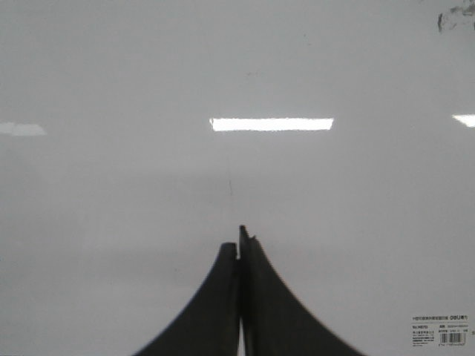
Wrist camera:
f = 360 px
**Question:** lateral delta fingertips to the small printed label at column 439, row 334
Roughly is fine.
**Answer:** 17 cm right, roughly.

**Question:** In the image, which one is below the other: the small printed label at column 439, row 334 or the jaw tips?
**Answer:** In the image, the small printed label at column 439, row 334 is below the jaw tips.

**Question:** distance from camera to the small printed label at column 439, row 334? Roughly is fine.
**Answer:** Depth: 31 cm.

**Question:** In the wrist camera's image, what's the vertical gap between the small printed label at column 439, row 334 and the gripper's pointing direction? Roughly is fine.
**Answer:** Just 17 cm down.

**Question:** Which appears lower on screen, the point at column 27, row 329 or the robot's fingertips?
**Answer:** The point at column 27, row 329 is lower in the shot.

